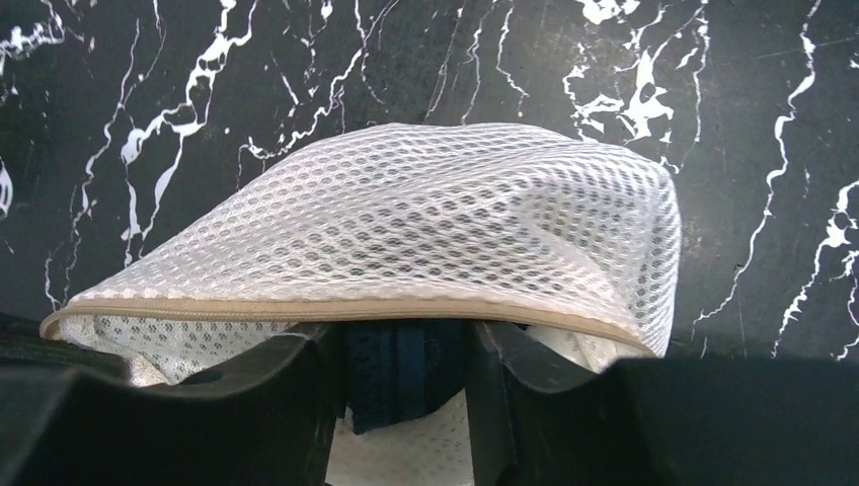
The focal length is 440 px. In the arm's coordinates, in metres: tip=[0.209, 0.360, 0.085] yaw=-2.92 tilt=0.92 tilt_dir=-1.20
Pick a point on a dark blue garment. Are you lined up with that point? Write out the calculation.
Dark blue garment: pixel (406, 353)
Spot straight below the gripper: (407, 299)
Gap right in the image ≈ 0.006 m
Gap up in the image ≈ -0.013 m
Image right, in the arm's axes = (cos(yaw), sin(yaw)) = (cos(-2.92), sin(-2.92)) = (-0.976, -0.220)
Image up, in the arm's axes = (-sin(yaw), cos(yaw)) = (0.220, -0.976)
Move = gap right × image right + gap up × image up = 0.006 × (-0.976, -0.220) + (-0.013) × (0.220, -0.976) = (-0.009, 0.011) m
New position = tip + move = (0.209, 0.360) + (-0.009, 0.011) = (0.200, 0.371) m
Distance to move = √((-0.009)² + 0.011²) = 0.014 m
Lined up (within 0.02 m)? 0.014 < 0.02, so yes
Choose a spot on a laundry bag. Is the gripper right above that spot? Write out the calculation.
Laundry bag: pixel (493, 222)
Spot straight below the gripper: (407, 299)
Gap right in the image ≈ 0.030 m
Gap up in the image ≈ 0.024 m
Image right, in the arm's axes = (cos(yaw), sin(yaw)) = (cos(-2.92), sin(-2.92)) = (-0.976, -0.220)
Image up, in the arm's axes = (-sin(yaw), cos(yaw)) = (0.220, -0.976)
Move = gap right × image right + gap up × image up = 0.030 × (-0.976, -0.220) + 0.024 × (0.220, -0.976) = (-0.024, -0.030) m
New position = tip + move = (0.209, 0.360) + (-0.024, -0.030) = (0.185, 0.330) m
Distance to move = √((-0.024)² + (-0.030)²) = 0.038 m
Lined up (within 0.02 m)? 0.038 ≥ 0.02, so no
